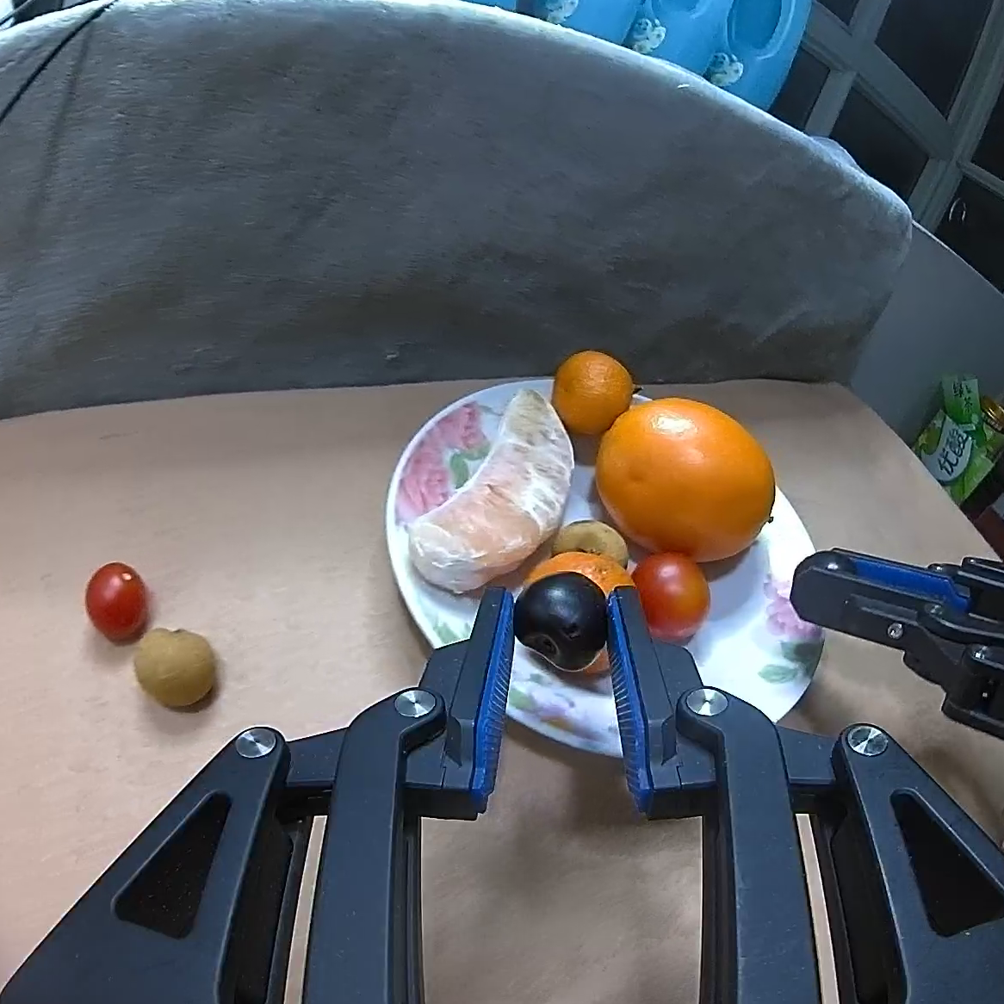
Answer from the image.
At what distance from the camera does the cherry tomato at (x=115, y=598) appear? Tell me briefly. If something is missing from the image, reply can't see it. Its depth is about 0.120 meters.
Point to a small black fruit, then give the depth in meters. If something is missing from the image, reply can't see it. (x=561, y=622), 0.113 meters
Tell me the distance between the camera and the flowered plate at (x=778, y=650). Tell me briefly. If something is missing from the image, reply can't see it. 0.181 meters from the camera.
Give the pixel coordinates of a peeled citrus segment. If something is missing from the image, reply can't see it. (x=497, y=500)
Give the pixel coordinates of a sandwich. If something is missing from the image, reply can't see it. can't see it
